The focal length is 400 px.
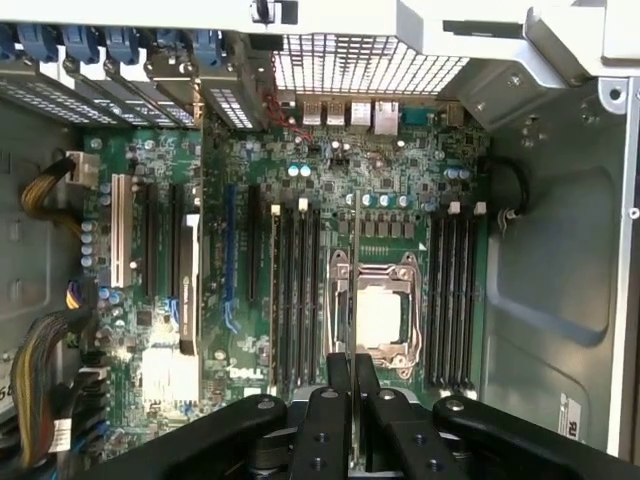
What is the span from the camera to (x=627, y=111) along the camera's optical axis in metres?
0.16

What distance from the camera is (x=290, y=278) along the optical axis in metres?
0.31

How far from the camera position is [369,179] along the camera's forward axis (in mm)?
311

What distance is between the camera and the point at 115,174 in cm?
29.3

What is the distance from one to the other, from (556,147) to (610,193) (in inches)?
2.32

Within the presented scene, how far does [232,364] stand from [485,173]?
0.833ft

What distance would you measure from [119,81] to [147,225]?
0.398ft

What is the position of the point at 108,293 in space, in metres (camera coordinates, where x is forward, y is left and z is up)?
(0.304, 0.164, -0.038)

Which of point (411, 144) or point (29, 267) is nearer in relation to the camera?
point (29, 267)

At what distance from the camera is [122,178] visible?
29.3 cm

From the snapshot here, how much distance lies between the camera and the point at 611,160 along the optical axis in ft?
0.57

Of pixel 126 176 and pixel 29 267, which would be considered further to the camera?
pixel 126 176

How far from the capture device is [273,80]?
25.2cm

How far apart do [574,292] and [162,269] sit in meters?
0.28

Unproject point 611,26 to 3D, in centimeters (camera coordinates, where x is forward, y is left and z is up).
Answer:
(16.3, -12.2, 9.1)

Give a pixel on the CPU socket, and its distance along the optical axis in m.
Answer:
[379,315], 0.309 m

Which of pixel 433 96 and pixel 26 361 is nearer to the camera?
pixel 26 361

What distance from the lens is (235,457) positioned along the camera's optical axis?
0.09 m
